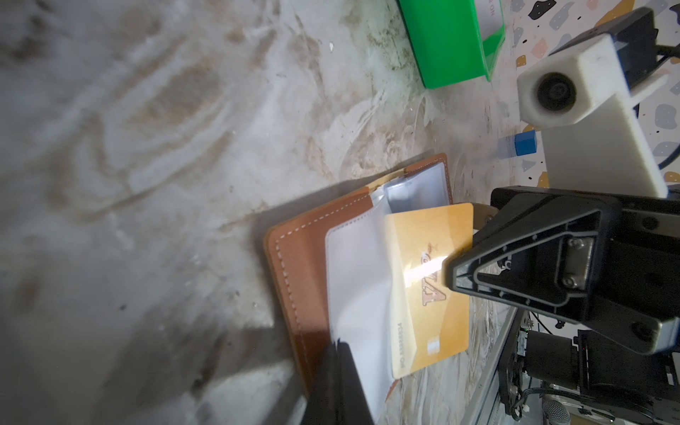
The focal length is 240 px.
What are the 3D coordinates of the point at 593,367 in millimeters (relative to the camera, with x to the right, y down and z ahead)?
(319, 166, 296)

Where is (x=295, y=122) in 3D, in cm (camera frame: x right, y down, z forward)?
(-1.6, -3.8, 9.5)

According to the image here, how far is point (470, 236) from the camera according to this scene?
0.134 m

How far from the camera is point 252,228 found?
0.081 meters

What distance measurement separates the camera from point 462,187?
0.768 ft

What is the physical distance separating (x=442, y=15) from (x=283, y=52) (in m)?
0.112

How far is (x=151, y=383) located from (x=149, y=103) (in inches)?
2.64

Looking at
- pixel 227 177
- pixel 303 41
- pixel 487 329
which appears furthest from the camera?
pixel 487 329

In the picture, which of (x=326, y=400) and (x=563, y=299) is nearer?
(x=326, y=400)

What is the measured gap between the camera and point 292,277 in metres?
0.085

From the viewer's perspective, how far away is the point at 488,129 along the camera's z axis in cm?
31.4

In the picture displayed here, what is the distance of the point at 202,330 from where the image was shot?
69 millimetres

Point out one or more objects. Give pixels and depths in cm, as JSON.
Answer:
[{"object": "gold plastic credit card", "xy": [434, 238], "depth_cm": 12.9}, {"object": "tan leather card holder", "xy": [295, 265], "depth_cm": 8.6}]

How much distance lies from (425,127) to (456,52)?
0.045 metres

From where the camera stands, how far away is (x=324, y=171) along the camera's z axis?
0.344 feet

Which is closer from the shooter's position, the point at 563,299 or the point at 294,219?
the point at 294,219

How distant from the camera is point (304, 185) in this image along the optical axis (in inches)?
3.81

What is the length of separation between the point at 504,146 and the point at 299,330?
0.441 m
